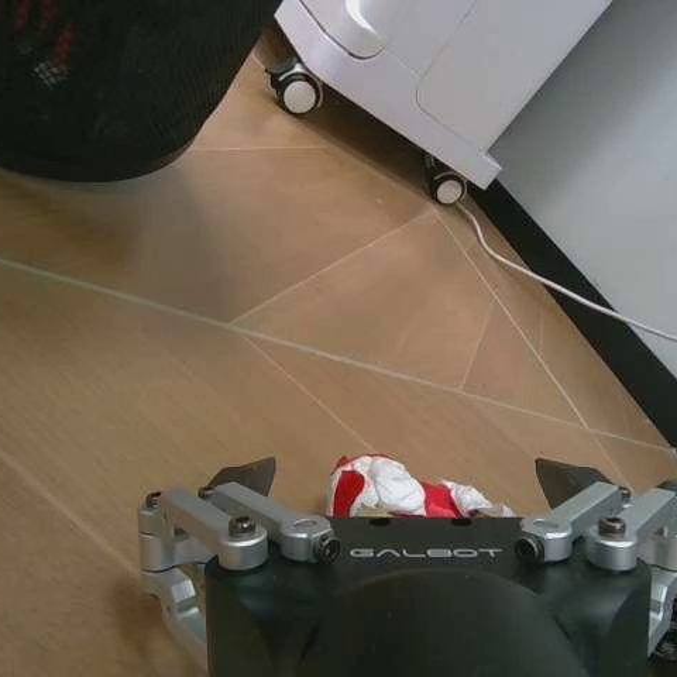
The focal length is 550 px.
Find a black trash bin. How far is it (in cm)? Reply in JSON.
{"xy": [74, 90], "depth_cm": 25.6}
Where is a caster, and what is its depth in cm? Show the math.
Pixel: (299, 92)
Edges: (277, 96), (316, 77)
Apparent size = √((316 - 277)² + (96 - 77)²) = 43 px
True size ≈ 5.3 cm
Distance from the camera = focal length × true size / apparent size = 550 × 5.3 / 43 = 67.8 cm
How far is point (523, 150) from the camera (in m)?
1.029
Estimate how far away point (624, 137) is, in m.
0.881
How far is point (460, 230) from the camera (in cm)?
82.4
